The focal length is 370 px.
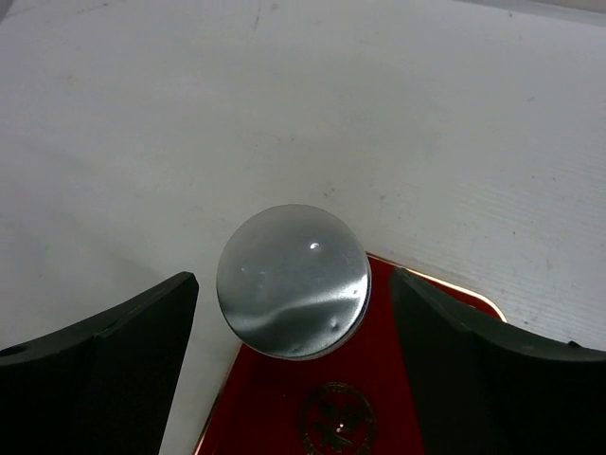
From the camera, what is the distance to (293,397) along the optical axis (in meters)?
0.268

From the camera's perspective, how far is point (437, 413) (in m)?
0.097

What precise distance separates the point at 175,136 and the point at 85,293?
0.158 metres

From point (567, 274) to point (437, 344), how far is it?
0.746ft

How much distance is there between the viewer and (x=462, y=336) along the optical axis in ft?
0.265

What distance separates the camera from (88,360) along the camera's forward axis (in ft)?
0.252

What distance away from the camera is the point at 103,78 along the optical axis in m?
0.372

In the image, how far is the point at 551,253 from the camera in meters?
0.269

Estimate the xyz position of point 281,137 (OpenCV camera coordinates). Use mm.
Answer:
(-20, -81, 325)

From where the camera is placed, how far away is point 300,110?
0.329 m

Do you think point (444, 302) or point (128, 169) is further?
point (128, 169)

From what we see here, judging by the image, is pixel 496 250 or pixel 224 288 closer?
pixel 224 288

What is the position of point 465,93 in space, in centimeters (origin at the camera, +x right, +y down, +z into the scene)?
(13.5, -11.5, 31.1)

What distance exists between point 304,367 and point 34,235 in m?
0.273

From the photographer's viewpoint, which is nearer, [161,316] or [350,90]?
[161,316]

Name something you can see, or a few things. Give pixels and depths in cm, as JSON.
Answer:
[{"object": "tray", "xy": [285, 409], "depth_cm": 26.7}]

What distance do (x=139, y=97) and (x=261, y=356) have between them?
0.887ft

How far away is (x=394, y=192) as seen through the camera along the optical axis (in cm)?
29.7
